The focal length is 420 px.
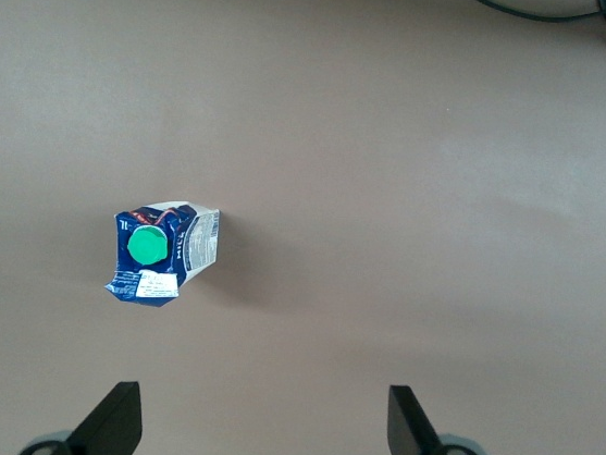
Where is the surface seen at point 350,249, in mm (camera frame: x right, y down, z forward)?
(63, 30, 560)

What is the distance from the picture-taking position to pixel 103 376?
0.563 meters

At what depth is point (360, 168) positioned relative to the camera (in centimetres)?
55.1

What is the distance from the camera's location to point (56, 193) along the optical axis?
0.539 m

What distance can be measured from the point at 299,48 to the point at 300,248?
0.254 metres

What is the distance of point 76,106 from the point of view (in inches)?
20.87

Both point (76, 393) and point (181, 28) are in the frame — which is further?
point (76, 393)

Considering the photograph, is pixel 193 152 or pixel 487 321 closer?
pixel 193 152

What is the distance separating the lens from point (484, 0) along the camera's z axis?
1.752 ft

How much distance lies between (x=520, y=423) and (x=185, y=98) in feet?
2.107

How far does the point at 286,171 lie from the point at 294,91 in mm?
100

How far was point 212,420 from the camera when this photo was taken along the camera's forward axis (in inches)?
22.60

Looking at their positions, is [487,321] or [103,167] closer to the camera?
[103,167]

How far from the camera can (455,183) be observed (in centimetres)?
55.8

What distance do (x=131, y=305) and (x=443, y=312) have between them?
0.423 metres

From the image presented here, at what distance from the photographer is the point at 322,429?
0.581 metres

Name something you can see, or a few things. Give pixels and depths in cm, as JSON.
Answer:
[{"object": "milk", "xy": [158, 255], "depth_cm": 35.7}]

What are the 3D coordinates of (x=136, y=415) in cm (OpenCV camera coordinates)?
(-5.9, 6.6, 14.4)
